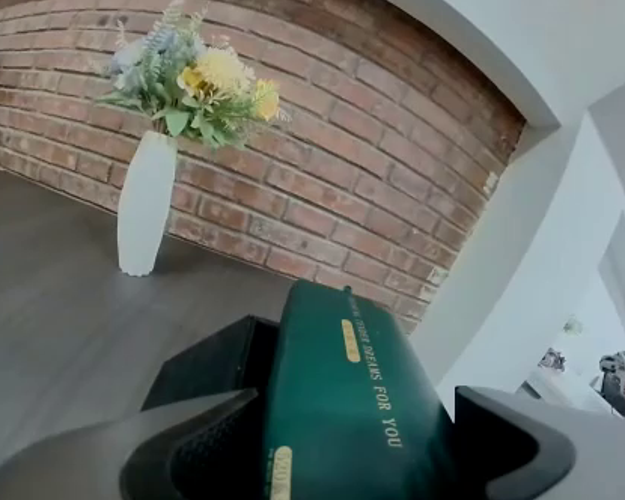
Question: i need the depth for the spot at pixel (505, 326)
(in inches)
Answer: ~16.0 inches

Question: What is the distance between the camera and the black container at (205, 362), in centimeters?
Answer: ~16.3 centimeters

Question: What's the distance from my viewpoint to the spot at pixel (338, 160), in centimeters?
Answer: ~48.0 centimeters

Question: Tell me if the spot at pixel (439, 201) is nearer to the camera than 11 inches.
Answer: no

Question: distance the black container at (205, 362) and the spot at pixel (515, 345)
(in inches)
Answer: ~27.7 inches

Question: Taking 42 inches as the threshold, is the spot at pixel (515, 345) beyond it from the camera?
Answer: no

